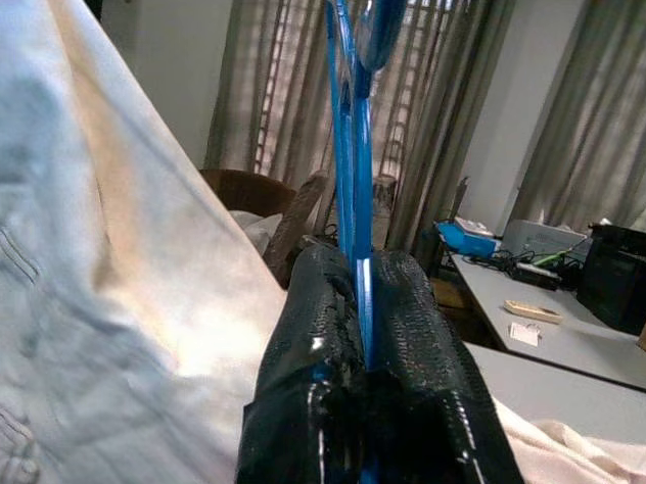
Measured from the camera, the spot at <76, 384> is 21.1 centimeters away.
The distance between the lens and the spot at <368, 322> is 7.1 centimeters.
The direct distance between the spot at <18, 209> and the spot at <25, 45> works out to 7.8 centimeters.
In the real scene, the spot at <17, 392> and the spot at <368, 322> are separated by 24.7 centimeters, point to point.
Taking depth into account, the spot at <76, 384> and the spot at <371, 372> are 20.6 centimeters apart.
